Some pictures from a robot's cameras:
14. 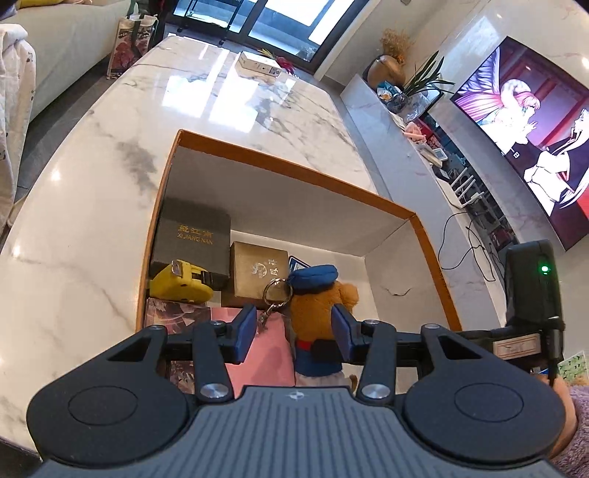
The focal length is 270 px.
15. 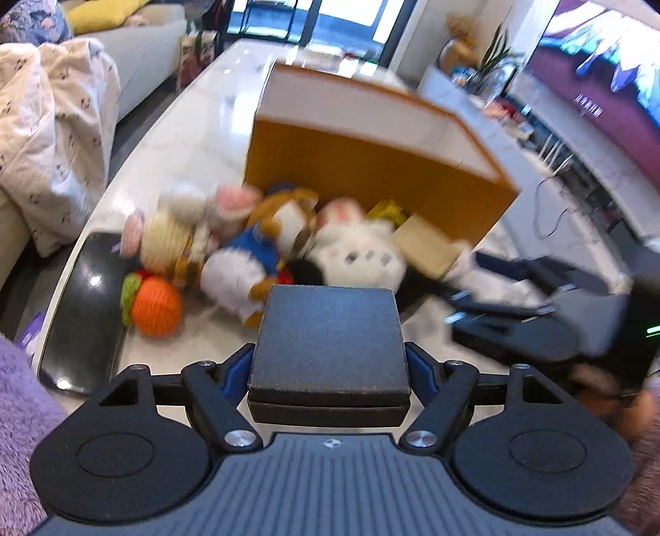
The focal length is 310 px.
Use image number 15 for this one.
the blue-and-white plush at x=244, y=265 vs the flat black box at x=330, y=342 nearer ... the flat black box
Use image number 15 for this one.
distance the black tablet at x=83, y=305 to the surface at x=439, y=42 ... 124.7 inches
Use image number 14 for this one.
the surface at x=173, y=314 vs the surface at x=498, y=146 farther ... the surface at x=498, y=146
